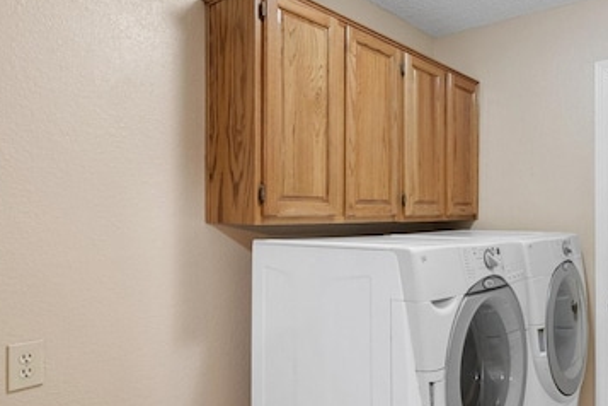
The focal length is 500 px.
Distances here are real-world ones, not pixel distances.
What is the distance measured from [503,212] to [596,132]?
639 mm

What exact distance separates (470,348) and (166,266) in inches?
42.0

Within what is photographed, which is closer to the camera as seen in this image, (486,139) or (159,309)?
(159,309)

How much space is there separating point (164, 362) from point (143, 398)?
0.12 metres

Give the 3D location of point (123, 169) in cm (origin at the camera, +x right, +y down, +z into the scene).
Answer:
(-56, -10, 170)

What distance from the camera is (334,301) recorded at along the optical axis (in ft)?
5.10

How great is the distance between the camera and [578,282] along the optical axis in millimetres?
2145

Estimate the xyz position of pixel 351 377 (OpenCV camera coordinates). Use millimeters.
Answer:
(152, 533, 1500)

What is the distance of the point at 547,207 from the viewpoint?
245 centimetres

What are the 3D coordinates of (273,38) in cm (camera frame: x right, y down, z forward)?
(-9, -54, 170)

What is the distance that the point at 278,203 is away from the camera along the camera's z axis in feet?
5.65

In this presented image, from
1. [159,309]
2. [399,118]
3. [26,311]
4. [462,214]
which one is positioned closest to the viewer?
[26,311]

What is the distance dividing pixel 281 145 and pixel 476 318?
0.88 meters

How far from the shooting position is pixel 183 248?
184cm

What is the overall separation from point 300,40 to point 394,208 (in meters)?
0.83

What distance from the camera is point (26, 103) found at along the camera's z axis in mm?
1515

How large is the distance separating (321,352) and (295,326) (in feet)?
0.45

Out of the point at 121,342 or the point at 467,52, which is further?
the point at 467,52

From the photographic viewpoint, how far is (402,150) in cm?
225

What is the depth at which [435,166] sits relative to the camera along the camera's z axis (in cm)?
245

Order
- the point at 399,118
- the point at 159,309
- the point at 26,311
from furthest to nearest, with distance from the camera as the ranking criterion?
the point at 399,118
the point at 159,309
the point at 26,311

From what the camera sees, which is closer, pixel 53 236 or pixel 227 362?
pixel 53 236

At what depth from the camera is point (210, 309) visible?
6.28 ft
